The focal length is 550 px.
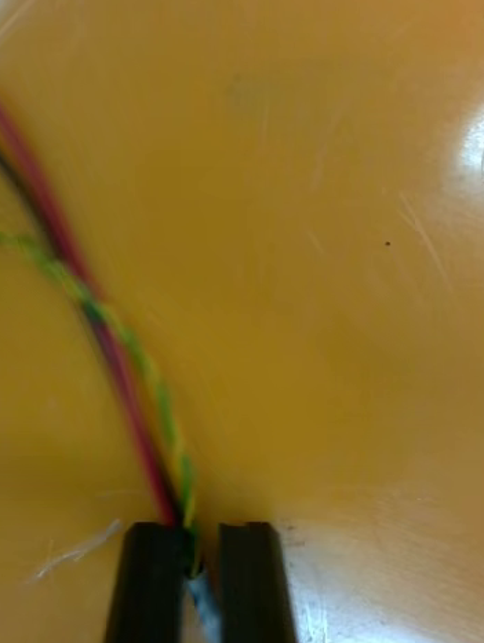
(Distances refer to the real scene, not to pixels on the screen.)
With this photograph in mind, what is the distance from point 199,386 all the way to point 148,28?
0.060 meters

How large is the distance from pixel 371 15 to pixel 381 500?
8.4cm

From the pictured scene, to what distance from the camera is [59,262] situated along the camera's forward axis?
0.296 ft

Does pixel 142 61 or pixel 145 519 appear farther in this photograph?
pixel 145 519

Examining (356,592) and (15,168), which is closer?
(15,168)

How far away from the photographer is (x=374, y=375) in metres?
0.099

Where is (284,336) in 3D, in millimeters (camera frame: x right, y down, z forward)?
(7, 2, 96)

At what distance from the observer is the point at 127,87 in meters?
0.083

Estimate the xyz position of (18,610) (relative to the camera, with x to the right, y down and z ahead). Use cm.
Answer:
(-4.4, 5.7, 10.8)

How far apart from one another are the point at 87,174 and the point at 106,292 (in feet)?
0.066

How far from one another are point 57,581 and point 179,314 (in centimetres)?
5.9

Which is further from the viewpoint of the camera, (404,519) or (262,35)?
(404,519)

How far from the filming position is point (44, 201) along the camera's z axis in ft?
0.286

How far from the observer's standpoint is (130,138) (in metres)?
0.085

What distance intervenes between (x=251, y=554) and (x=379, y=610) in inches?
1.32

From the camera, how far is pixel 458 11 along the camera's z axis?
0.273 feet

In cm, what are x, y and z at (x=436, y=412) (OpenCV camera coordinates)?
(3.5, 1.6, 10.1)

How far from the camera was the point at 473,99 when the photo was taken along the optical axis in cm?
8.7

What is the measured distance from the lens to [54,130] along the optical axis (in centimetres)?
8.4

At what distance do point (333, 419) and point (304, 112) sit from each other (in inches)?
2.11

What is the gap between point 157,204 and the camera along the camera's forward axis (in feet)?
0.290
